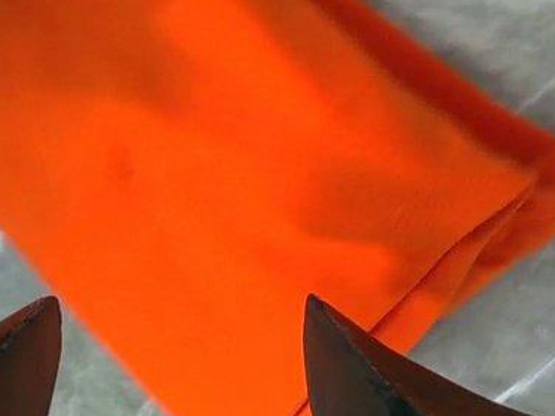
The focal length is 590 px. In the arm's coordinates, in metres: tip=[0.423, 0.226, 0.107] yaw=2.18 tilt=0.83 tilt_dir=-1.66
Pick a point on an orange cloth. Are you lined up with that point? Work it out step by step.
Orange cloth: at (215, 141)
Spot straight below the gripper: (308, 239)
Error right in the picture ≈ -0.038 m
Error up in the picture ≈ 0.028 m
Picture right, in the arm's axes = (cos(yaw), sin(yaw)) = (cos(2.18), sin(2.18)) = (-0.572, 0.820)
Picture up, in the arm's axes = (-sin(yaw), cos(yaw)) = (-0.820, -0.572)
Move = error right * picture right + error up * picture up = -0.038 * (-0.572, 0.820) + 0.028 * (-0.820, -0.572) = (-0.001, -0.047) m
Target = tip + move = (0.423, 0.226) + (-0.001, -0.047) = (0.422, 0.179) m
Length of the move = sqrt((-0.001)^2 + (-0.047)^2) = 0.047 m
Lined up (within 0.02 m)? 0.047 >= 0.02, so no
